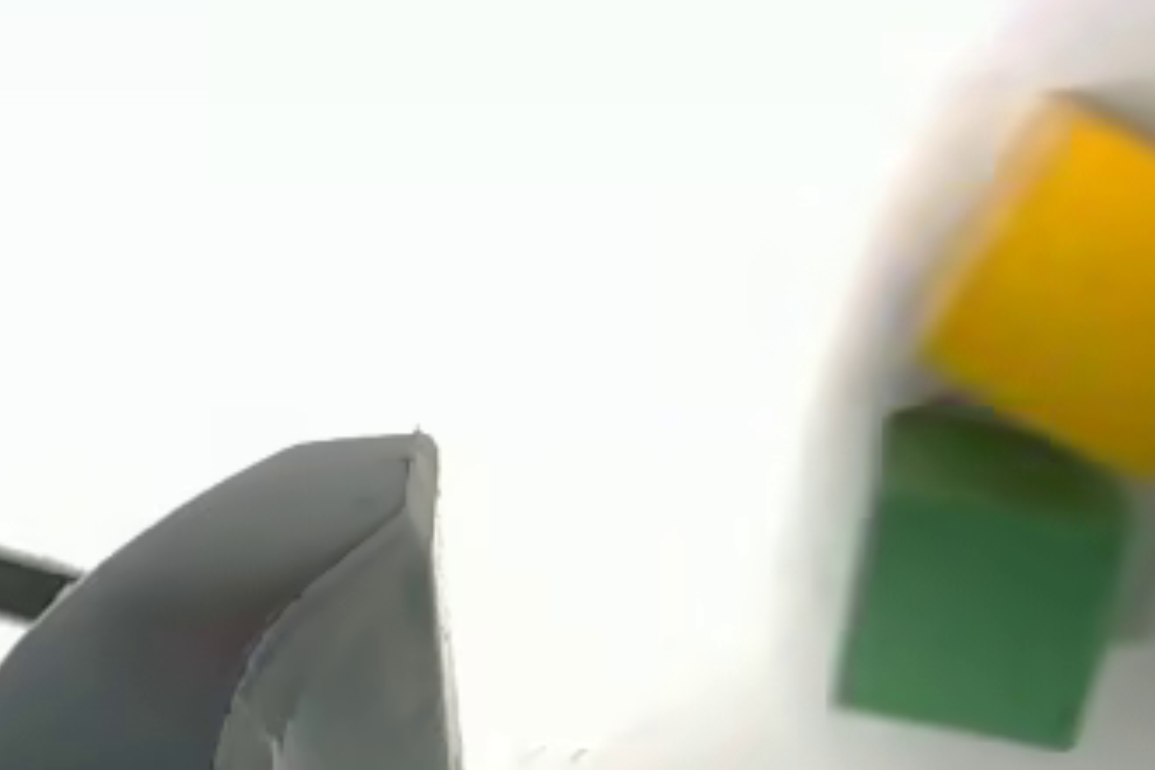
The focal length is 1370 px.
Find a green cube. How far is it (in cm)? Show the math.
Pixel: (981, 624)
Edges: (862, 550), (1116, 599)
Apparent span = √((1116 − 862)² + (599 − 550)²) = 259 px
Real span ≈ 3.9 cm
Depth = focal length × real span / apparent span = 1370 × 3.9 / 259 = 20.6 cm
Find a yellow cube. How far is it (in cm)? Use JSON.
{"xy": [1114, 295], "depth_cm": 19.2}
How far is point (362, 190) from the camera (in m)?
0.27
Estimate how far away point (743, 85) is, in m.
0.23
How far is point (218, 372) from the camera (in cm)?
29.3
